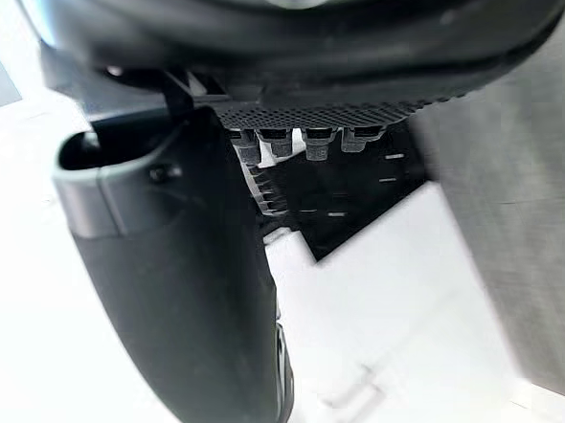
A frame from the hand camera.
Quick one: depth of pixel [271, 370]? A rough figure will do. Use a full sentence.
Relative to the camera, pixel [271, 370] sits at a depth of 3 inches.
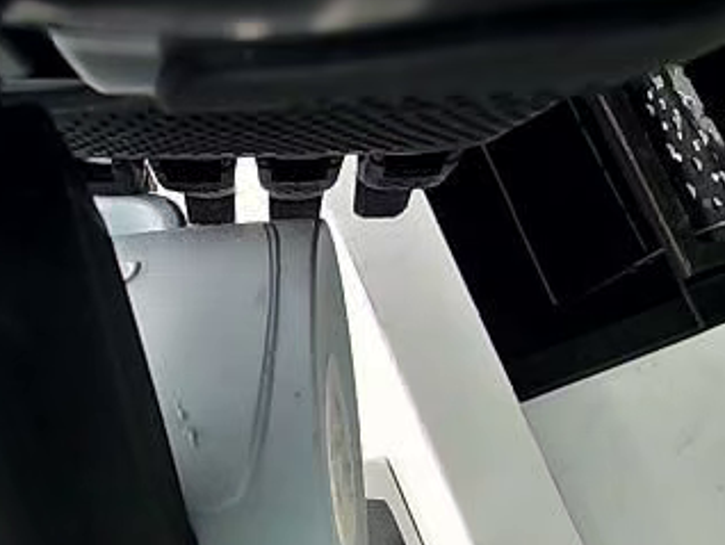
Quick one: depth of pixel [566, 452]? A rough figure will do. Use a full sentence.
Relative to the camera, pixel [566, 452] sits at a depth of 12 inches.
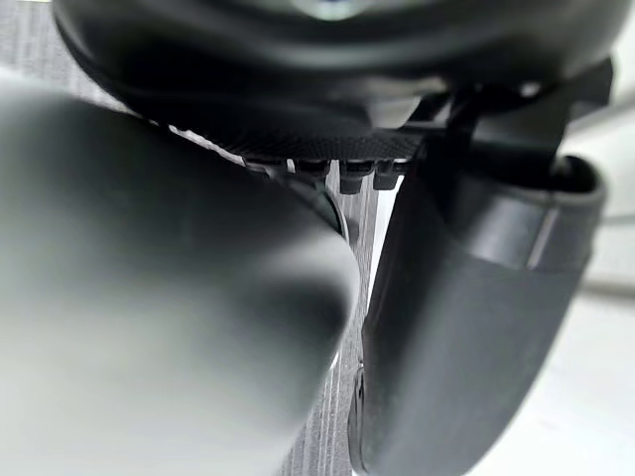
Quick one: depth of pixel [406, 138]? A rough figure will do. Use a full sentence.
Relative to the camera, pixel [406, 138] sits at a depth of 2 inches.
